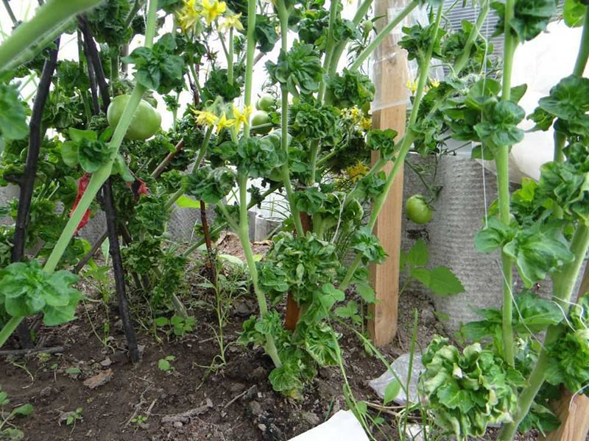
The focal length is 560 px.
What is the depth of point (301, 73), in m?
0.612
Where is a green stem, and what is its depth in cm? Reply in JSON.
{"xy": [401, 149], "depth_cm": 68.4}
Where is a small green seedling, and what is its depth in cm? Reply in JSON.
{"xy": [175, 325], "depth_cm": 85.0}
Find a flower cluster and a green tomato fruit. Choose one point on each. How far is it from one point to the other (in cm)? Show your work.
Flower cluster: at (223, 118), depth ≈ 58.1 cm
Green tomato fruit: at (138, 120), depth ≈ 67.3 cm
Gap in the image plane ≈ 11.4 cm
Depth gap = 67.3 - 58.1 = 9.2 cm
Total distance = sqrt(gap in the image plane^2 + depth gap^2) = sqrt(11.4^2 + 9.2^2) = 14.6 cm
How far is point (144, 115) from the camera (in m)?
0.675
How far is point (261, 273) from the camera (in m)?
0.674
